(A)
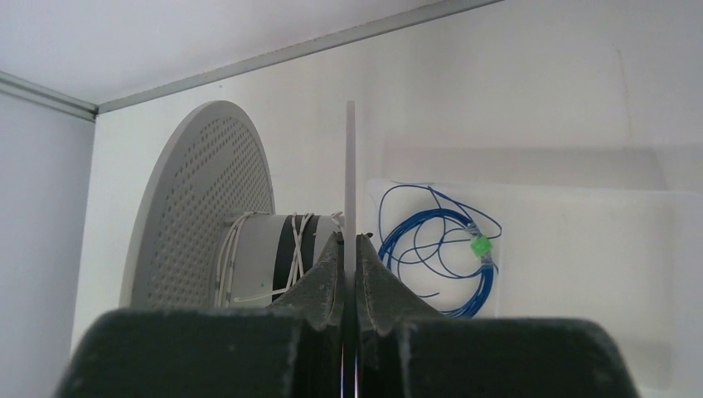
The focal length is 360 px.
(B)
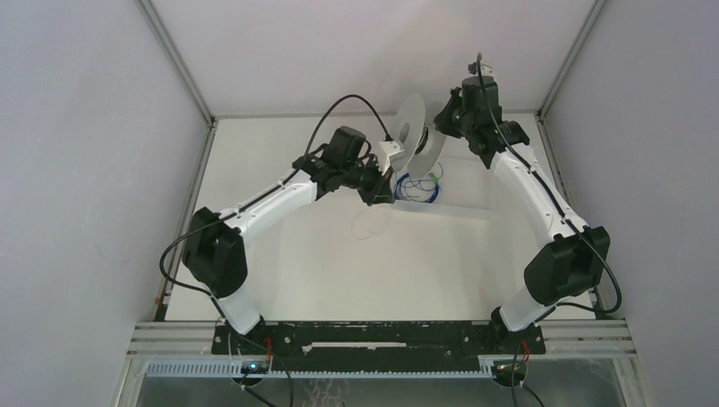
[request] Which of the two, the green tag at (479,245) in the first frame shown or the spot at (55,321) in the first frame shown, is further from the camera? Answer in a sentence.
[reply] The more distant is the spot at (55,321) in the first frame shown.
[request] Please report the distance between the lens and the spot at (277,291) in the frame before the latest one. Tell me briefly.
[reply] Approximately 6.0 inches.
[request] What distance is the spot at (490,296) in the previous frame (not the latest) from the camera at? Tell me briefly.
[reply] About 14.7 inches.
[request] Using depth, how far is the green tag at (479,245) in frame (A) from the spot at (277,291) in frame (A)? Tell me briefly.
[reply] Roughly 10.8 inches in a straight line.
